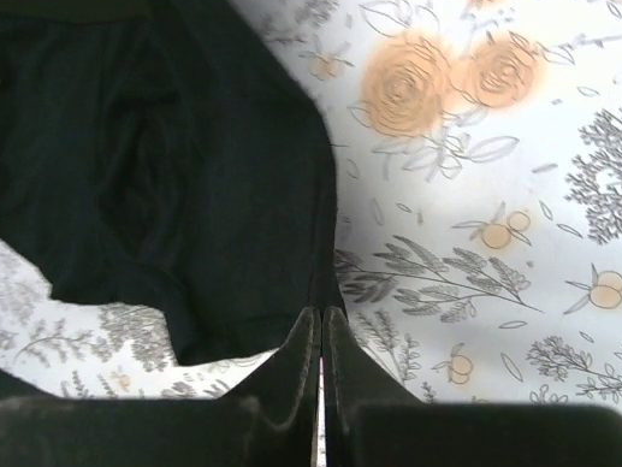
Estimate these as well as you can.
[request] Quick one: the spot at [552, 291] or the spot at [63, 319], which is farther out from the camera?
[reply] spot at [63, 319]
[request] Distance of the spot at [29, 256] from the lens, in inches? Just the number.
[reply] 14.1
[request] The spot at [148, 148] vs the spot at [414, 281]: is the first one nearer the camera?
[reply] no
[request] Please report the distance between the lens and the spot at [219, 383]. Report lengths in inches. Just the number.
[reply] 11.1
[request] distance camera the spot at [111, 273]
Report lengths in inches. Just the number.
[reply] 12.3
